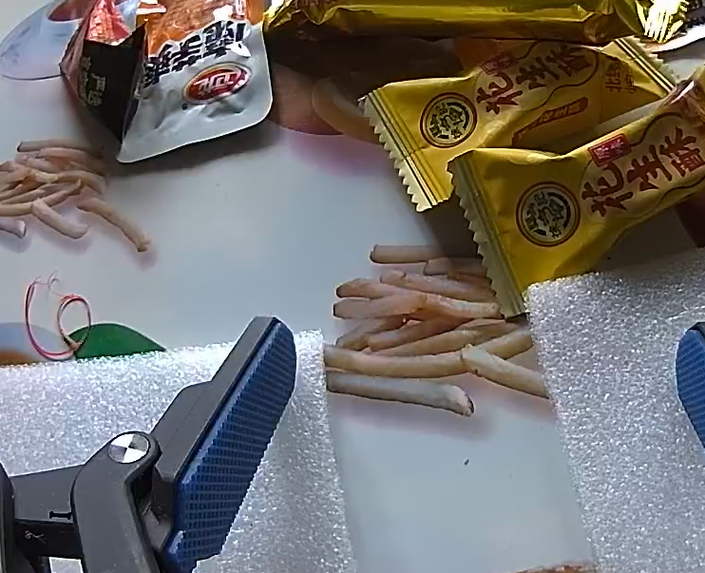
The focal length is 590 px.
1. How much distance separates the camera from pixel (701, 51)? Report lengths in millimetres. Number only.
153
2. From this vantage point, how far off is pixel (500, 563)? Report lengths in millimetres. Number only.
108
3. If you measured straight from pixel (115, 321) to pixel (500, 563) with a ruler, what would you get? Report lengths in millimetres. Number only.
108
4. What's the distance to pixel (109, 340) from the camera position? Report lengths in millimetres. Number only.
144
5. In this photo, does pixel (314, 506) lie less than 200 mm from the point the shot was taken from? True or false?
true
